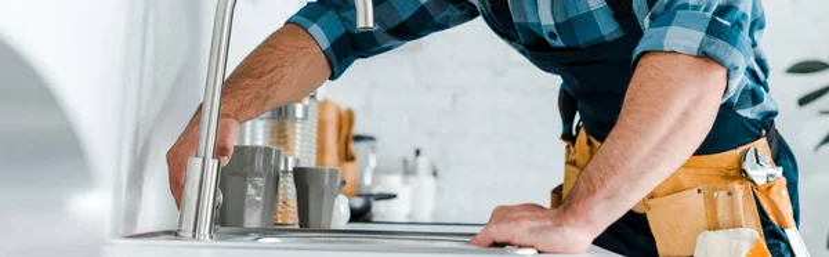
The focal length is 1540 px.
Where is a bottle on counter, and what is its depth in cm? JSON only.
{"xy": [422, 188], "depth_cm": 383.4}
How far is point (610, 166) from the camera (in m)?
2.11
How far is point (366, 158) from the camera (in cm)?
401.5
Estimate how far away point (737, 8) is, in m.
2.22
